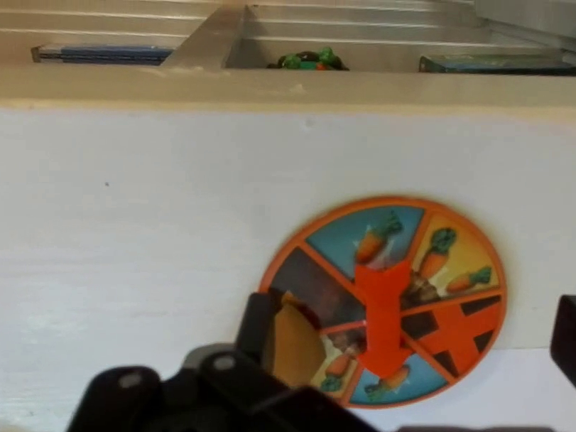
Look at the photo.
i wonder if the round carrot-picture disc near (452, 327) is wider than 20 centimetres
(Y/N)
N
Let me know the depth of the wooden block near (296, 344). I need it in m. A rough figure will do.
0.19 metres
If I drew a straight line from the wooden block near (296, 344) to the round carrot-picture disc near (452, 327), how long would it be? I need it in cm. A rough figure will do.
6 centimetres
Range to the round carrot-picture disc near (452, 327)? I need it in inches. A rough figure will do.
8 inches
